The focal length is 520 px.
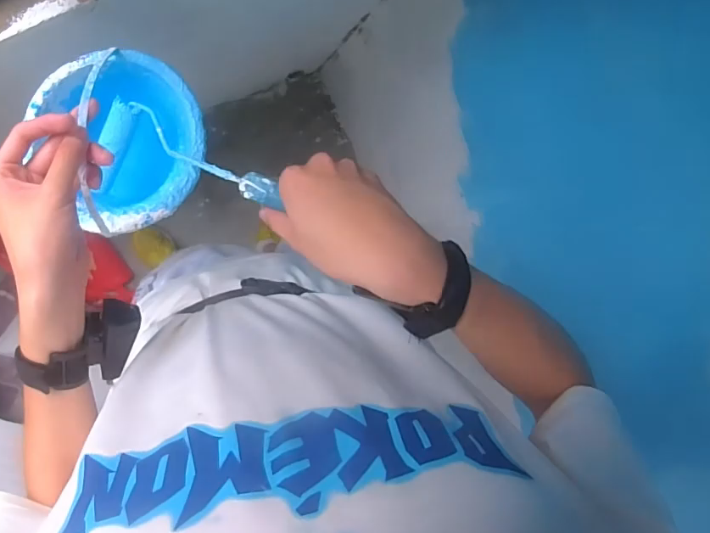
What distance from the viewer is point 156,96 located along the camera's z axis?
18.76 inches

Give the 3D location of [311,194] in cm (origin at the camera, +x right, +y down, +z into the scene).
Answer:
(-3.1, -5.1, 36.8)

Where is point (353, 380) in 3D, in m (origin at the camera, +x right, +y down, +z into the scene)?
(0.002, 0.078, 0.355)

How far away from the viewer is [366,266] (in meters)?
0.352

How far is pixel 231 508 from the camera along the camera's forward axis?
24.4cm

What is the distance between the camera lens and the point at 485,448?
303 millimetres

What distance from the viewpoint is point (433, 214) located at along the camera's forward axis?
132.8 cm

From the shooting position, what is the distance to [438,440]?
29.9cm

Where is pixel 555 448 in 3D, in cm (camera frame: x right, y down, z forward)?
(15.6, 13.7, 35.3)

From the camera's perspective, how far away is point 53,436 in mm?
351

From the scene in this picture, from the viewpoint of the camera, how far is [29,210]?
0.300 m

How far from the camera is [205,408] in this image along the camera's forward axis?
317mm
